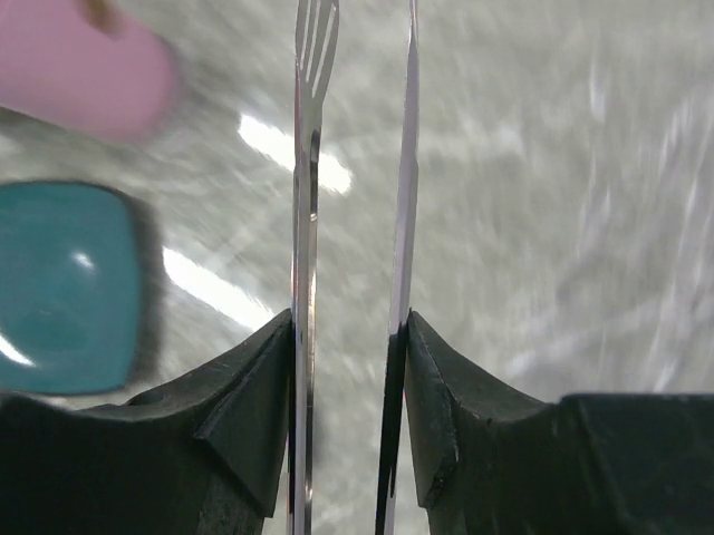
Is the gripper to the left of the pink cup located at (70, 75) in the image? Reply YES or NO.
NO
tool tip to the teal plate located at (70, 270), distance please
My estimate: 0.337m.
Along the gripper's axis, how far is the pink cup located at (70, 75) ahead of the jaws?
0.191m or so.
